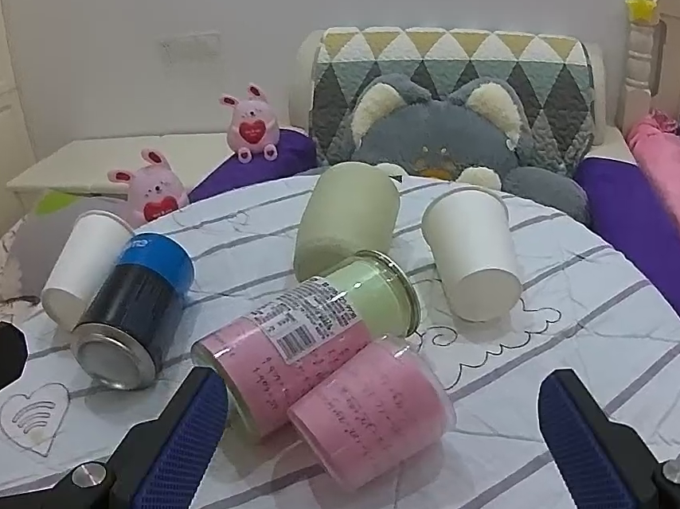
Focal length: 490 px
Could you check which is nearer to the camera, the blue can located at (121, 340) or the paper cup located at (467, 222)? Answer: the blue can
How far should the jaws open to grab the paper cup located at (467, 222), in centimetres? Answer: 5.9 cm
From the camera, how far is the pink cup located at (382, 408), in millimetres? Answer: 226 mm
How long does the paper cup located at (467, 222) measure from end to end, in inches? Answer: 4.1 in
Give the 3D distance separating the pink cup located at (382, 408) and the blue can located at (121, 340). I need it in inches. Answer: 6.8 in
